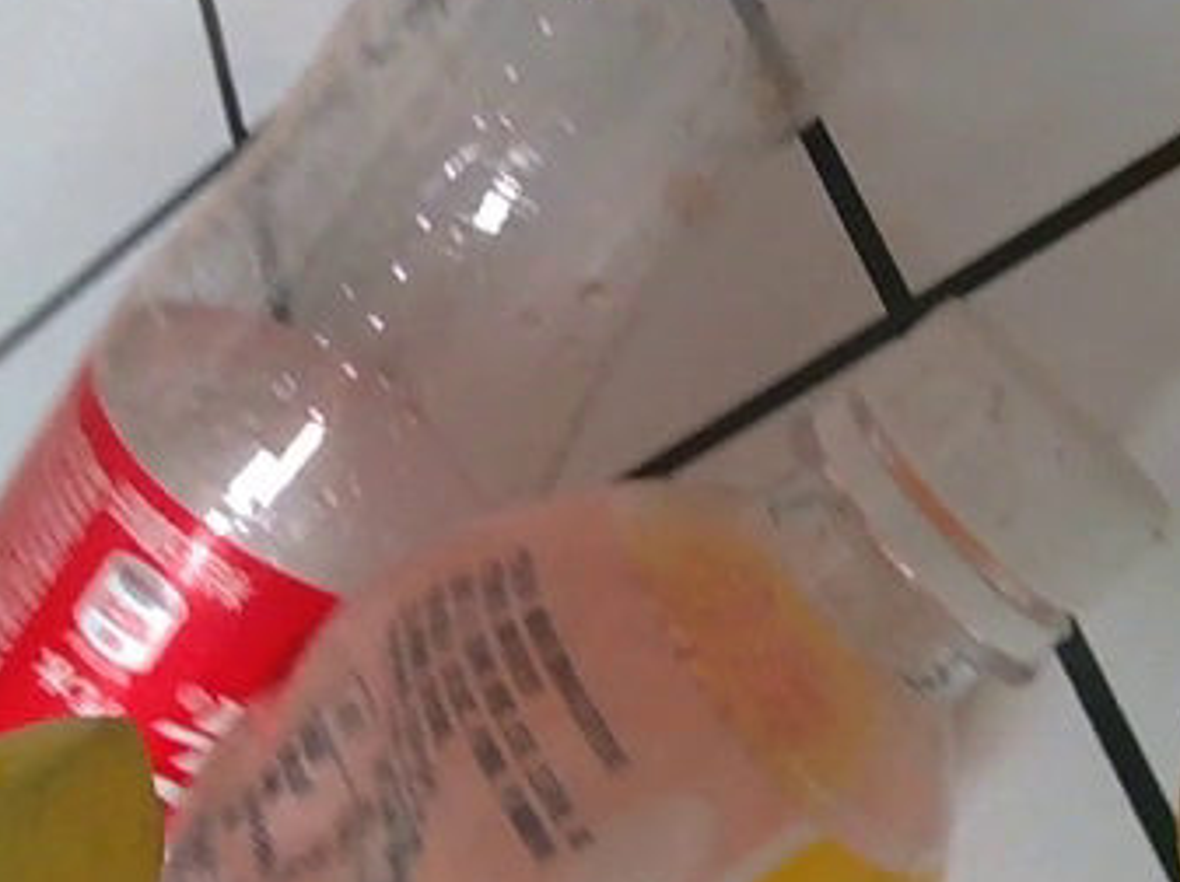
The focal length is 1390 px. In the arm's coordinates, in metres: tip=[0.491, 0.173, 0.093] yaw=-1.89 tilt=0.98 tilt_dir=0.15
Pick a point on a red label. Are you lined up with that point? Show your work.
Red label: pixel (92, 603)
Spot straight below the gripper: (878, 781)
Error right in the image ≈ -0.094 m
Error up in the image ≈ 0.022 m
Image right, in the arm's axes = (cos(yaw), sin(yaw)) = (cos(-1.89), sin(-1.89)) = (-0.314, -0.949)
Image up, in the arm's axes = (-sin(yaw), cos(yaw)) = (0.949, -0.314)
Move = error right × image right + error up × image up = -0.094 × (-0.314, -0.949) + 0.022 × (0.949, -0.314) = (0.050, 0.082) m
New position = tip + move = (0.491, 0.173) + (0.050, 0.082) = (0.541, 0.255) m
Length of the move = √(0.050² + 0.082²) = 0.096 m
Lined up (within 0.02 m)? 0.096 ≥ 0.02, so no
